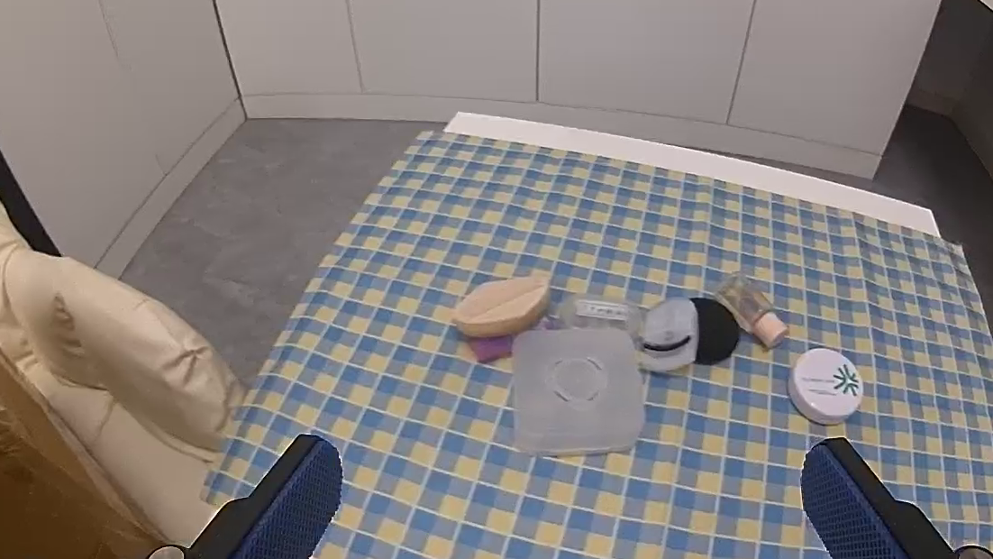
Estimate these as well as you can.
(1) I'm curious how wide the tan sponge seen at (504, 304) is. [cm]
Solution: about 6.8 cm
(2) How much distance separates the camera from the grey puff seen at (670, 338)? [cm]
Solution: about 37.2 cm
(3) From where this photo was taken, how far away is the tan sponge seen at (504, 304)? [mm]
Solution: about 368 mm
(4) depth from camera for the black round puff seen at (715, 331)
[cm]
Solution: about 38.6 cm
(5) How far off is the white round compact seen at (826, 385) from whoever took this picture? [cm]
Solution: about 35.4 cm
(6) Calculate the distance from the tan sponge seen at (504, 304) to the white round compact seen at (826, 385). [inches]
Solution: about 9.1 in
